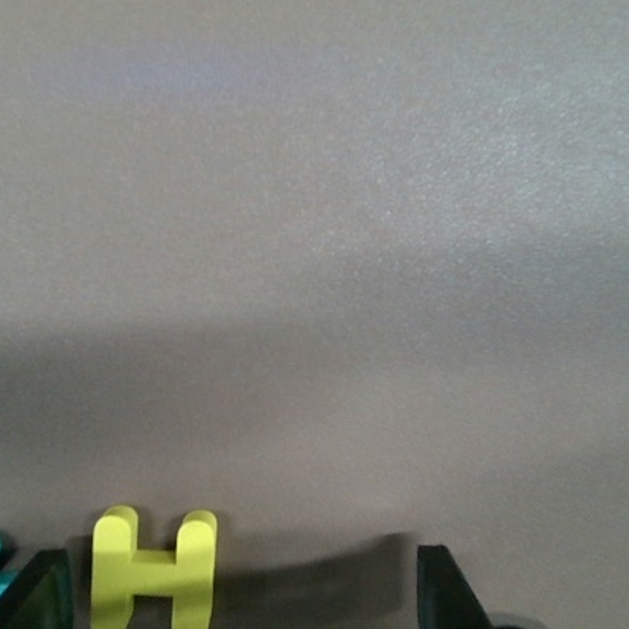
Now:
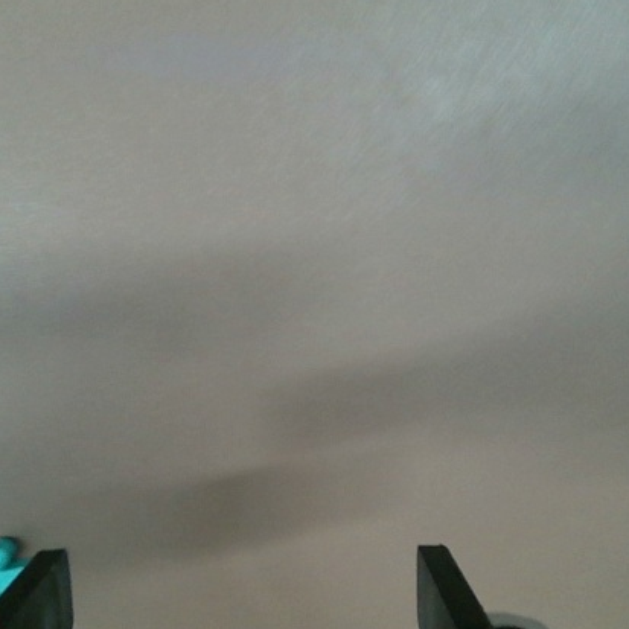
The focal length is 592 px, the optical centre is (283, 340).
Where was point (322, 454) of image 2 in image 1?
[523, 446]
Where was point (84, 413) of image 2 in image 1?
[166, 329]
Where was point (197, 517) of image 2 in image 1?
[312, 527]
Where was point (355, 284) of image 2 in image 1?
[616, 185]
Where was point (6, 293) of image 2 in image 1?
[85, 114]
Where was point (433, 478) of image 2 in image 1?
out of view
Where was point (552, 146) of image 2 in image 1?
out of view
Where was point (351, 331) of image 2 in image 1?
[598, 256]
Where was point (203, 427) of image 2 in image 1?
[351, 377]
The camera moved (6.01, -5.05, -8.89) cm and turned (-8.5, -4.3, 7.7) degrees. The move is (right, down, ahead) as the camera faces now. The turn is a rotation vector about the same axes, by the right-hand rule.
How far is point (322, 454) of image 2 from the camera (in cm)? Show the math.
Same point in image 1: (523, 446)
Lens distortion: small
With the camera's turn undone = (523, 446) rotated by (8.5, 4.3, -7.7) degrees = (580, 323)
Parallax in x = 580 - 322 = 258 px
Pixels from centre = 580 - 283 = 297 px
Depth = (focal length * move right - pixels from centre * move ahead) / parallax = (592 * 6.01 - 297 * (-8.89)) / 258 = (3557.92 - (-2640.33)) / 258 = 6198.25 / 258 = 24.0 cm
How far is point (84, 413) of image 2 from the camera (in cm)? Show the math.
Same point in image 1: (166, 329)
Lens distortion: small
With the camera's turn undone = (166, 329) rotated by (8.5, 4.3, -7.7) degrees = (204, 254)
Parallax in y = 254 - 413 = -159 px
Pixels from centre = 254 - 340 = -86 px
Depth = (focal length * move down - pixels from centre * move ahead) / parallax = (592 * (-5.05) - (-86) * (-8.89)) / (-159) = (-2989.6 - 764.54) / (-159) = -3754.14 / (-159) = 23.6 cm
